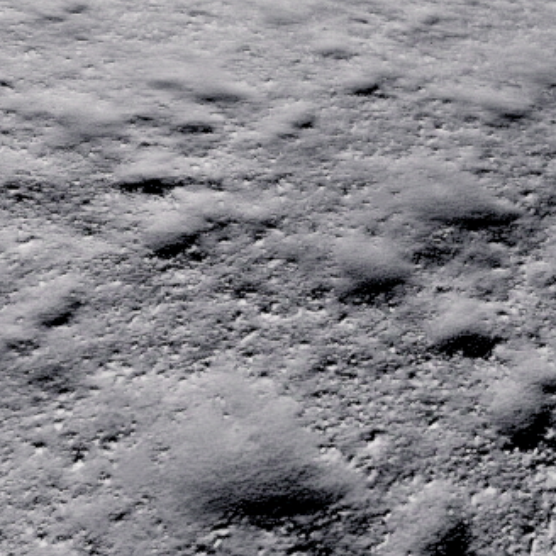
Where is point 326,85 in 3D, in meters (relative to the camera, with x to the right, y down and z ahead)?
(0.79, -2.86, 8.46)

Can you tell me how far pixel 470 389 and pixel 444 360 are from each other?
386 mm

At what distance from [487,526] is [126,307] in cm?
391

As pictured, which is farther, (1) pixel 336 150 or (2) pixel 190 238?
(1) pixel 336 150

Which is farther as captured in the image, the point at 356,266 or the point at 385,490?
the point at 356,266

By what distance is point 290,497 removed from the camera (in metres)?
4.25

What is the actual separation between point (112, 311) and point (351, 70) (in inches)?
216

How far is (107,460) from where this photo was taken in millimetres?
4584

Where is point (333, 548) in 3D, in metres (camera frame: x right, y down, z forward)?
(0.42, 2.06, 3.95)

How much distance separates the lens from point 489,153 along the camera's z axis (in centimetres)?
734

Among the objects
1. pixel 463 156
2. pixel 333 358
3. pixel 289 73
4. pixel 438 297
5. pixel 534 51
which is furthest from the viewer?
pixel 534 51

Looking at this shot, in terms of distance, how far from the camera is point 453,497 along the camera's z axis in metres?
4.13

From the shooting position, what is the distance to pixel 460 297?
5592 mm

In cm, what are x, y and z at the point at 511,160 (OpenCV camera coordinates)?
(324, -164, 724)

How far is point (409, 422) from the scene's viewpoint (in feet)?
15.2

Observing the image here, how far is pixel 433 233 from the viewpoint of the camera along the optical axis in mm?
6283

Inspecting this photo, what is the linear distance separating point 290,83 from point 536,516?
679cm

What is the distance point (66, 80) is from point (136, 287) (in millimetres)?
3780

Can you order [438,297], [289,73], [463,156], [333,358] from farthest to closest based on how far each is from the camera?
[289,73]
[463,156]
[438,297]
[333,358]

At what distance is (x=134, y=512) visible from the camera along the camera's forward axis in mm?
4272

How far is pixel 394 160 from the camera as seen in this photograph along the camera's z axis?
23.8 feet

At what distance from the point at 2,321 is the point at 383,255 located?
12.4 ft

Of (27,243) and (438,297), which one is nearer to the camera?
(438,297)
